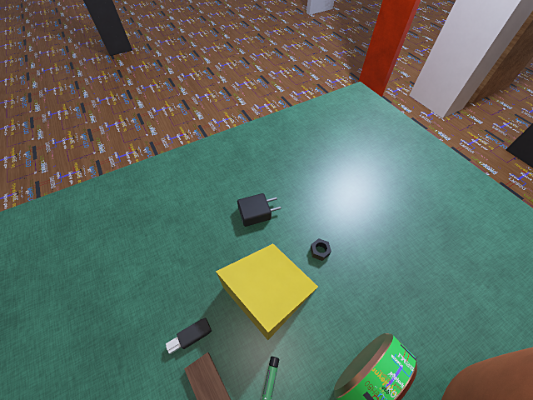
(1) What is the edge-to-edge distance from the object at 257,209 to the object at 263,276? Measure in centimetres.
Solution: 3.9
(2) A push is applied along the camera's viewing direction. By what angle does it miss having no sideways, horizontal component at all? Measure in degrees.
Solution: 35
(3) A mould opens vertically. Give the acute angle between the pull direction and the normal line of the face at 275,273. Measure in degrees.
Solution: 34
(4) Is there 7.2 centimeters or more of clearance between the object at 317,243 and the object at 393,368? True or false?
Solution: True
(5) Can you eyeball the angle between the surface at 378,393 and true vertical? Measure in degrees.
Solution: 65
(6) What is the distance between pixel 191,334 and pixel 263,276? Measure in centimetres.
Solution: 10.8
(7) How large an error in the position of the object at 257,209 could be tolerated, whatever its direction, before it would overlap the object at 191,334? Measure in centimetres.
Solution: 13.9
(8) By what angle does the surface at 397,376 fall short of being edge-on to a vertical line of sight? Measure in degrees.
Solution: 84
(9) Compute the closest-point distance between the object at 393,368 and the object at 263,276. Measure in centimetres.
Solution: 8.0
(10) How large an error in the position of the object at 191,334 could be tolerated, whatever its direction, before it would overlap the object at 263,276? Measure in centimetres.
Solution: 4.0
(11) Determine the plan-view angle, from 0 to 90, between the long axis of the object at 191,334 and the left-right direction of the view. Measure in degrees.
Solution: 31
